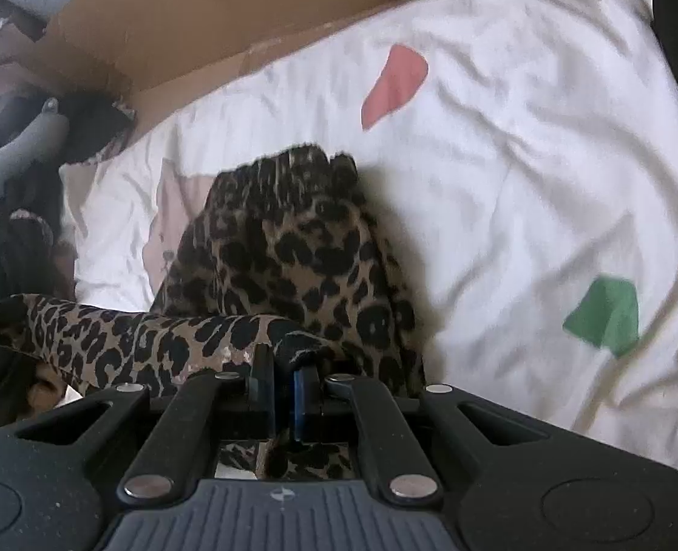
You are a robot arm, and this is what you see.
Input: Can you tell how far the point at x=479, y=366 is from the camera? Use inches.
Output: 8.9 in
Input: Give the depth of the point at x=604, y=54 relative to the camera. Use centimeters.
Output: 22.5 cm
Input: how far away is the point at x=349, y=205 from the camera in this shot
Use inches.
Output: 11.1 in
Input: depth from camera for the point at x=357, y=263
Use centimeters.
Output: 26.9 cm
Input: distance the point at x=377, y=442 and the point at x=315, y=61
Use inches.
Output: 15.4 in
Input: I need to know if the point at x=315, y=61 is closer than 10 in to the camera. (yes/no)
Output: No
